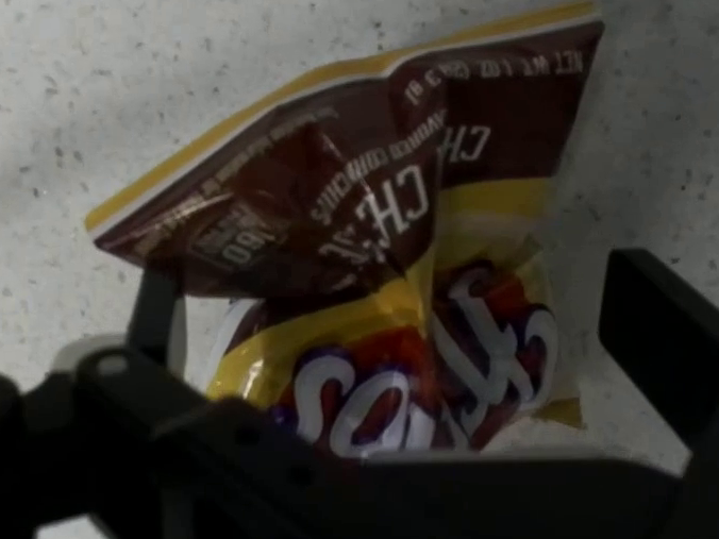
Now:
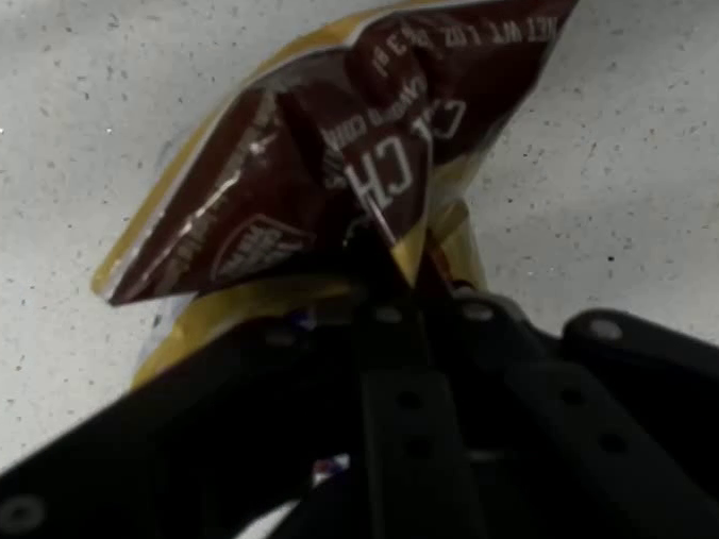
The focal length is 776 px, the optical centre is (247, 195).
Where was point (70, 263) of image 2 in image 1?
hidden
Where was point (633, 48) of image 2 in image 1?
out of view
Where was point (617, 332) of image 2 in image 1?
on the gripper
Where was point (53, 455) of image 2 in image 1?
on the gripper
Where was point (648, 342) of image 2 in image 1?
on the gripper
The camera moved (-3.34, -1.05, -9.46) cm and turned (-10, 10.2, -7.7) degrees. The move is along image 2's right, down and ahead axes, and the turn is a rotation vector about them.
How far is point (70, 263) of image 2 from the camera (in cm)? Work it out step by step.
Same point in image 1: hidden, so can't triangulate
Depth by eye ≈ 33.1 cm
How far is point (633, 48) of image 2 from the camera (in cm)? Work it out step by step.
Same point in image 1: out of view, so can't triangulate
Depth by eye ≈ 30.0 cm
